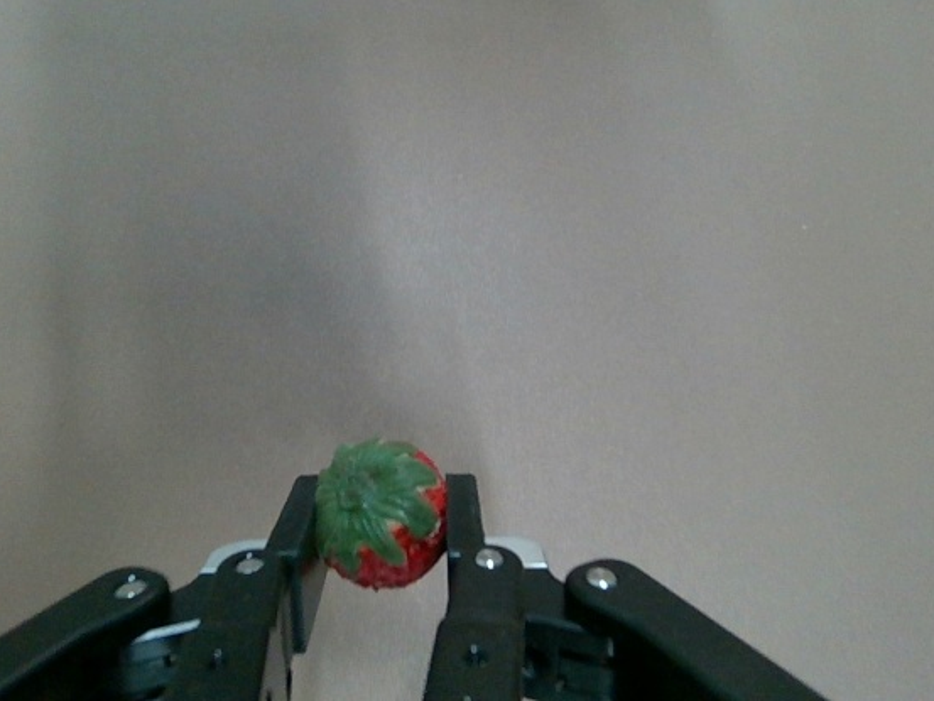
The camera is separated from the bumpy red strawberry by 0.13 meters.
